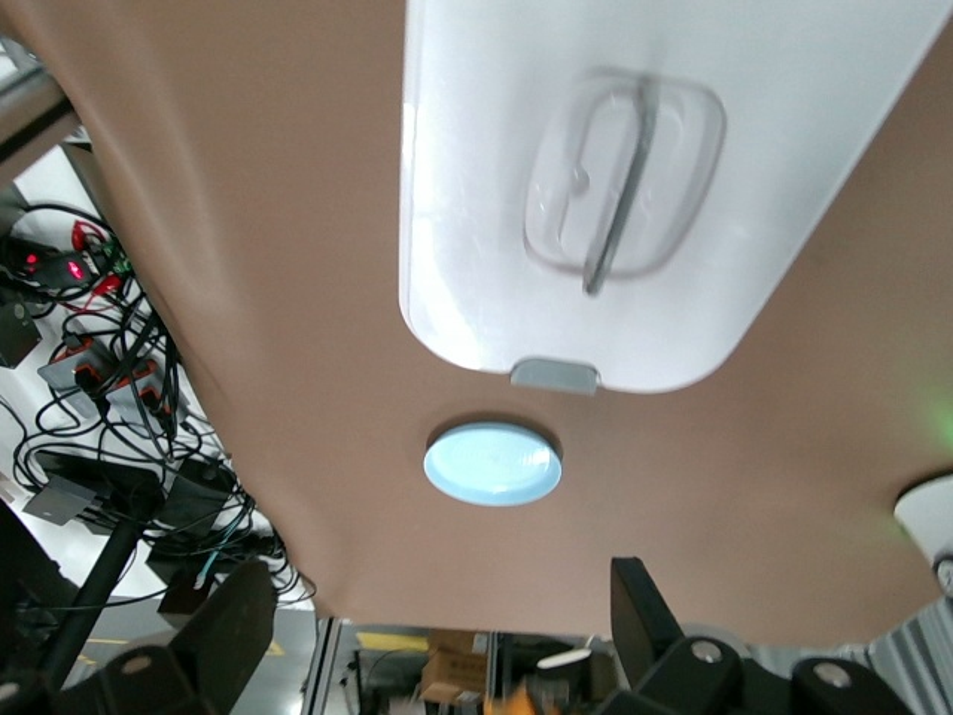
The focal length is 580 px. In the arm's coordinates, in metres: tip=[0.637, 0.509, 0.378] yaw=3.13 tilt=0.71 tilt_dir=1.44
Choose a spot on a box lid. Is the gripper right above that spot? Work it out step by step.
Box lid: at (490, 179)
Spot straight below the gripper: (495, 168)
Gap right in the image ≈ -0.003 m
Gap up in the image ≈ -0.007 m
Image right, in the arm's axes = (cos(yaw), sin(yaw)) = (cos(3.13), sin(3.13)) = (-1.000, 0.012)
Image up, in the arm's axes = (-sin(yaw), cos(yaw)) = (-0.012, -1.000)
Move = gap right * image right + gap up * image up = -0.003 * (-1.000, 0.012) + (-0.007) * (-0.012, -1.000) = (0.003, 0.007) m
New position = tip + move = (0.637, 0.509) + (0.003, 0.007) = (0.640, 0.516) m
Length of the move = sqrt(0.003^2 + 0.007^2) = 0.008 m
Lined up (within 0.02 m)? 0.008 < 0.02, so yes
